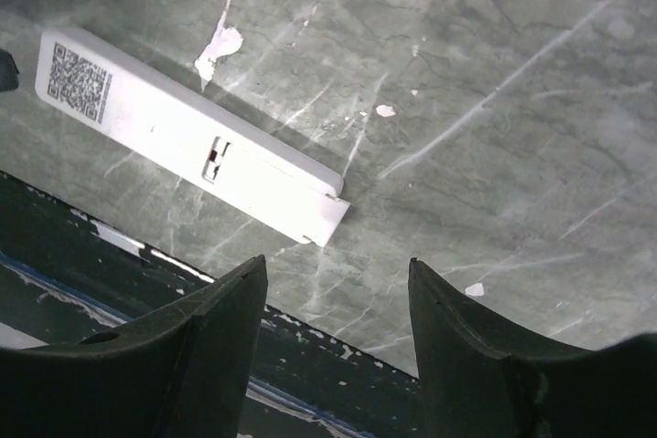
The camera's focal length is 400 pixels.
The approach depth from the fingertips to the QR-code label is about eight centimetres.
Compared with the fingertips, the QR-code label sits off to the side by twelve centimetres left.
